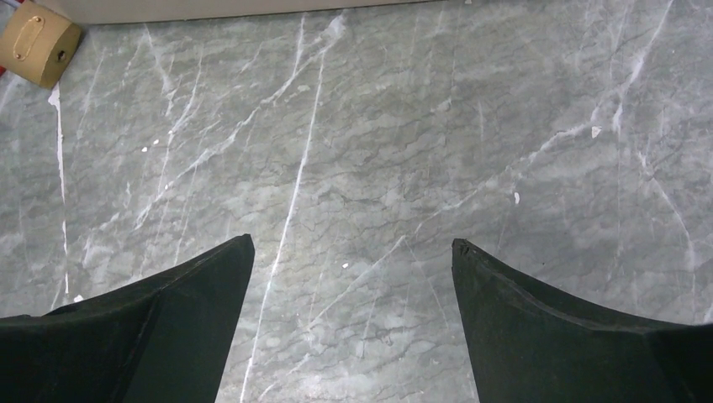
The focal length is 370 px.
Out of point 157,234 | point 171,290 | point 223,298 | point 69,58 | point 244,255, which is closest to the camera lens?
point 171,290

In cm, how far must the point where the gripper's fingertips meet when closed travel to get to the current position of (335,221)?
11.5

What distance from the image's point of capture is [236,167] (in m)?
0.273

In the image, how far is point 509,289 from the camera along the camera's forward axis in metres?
0.090

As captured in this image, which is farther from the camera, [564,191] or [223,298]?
[564,191]

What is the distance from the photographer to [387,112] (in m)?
0.270

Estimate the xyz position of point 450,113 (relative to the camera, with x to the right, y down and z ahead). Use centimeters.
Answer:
(6.4, -6.3, 26.6)

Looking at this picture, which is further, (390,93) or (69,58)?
(69,58)

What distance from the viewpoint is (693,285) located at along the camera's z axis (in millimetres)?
240

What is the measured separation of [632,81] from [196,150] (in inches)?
12.81

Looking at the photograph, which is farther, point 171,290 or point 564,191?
point 564,191

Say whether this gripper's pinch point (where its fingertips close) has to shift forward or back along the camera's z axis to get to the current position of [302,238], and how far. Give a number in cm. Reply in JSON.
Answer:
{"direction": "forward", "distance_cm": 11.4}

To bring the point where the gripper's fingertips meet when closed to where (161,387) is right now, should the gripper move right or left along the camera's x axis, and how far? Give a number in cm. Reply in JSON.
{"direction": "left", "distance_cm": 4.1}

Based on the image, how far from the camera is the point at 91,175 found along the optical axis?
0.281 meters

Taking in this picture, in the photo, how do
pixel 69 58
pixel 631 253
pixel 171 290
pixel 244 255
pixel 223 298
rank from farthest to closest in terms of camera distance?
pixel 69 58 > pixel 631 253 > pixel 244 255 > pixel 223 298 > pixel 171 290

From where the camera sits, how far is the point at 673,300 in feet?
0.788

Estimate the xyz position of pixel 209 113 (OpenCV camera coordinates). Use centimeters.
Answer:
(-11.8, -6.7, 28.0)

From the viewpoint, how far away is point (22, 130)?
11.44 inches

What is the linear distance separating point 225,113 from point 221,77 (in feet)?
0.098

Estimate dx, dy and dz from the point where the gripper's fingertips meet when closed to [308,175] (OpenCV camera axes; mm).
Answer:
(-35, -36, 119)

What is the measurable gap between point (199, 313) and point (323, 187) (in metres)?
0.170

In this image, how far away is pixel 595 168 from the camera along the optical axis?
0.254 m

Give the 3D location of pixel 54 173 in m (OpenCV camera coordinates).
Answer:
(-0.243, -0.021, 0.284)

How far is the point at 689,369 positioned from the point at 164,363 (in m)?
0.097

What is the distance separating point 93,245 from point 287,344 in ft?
0.547

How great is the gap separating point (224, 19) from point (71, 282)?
23.4 cm

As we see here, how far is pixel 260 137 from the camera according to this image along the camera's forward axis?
27.5cm
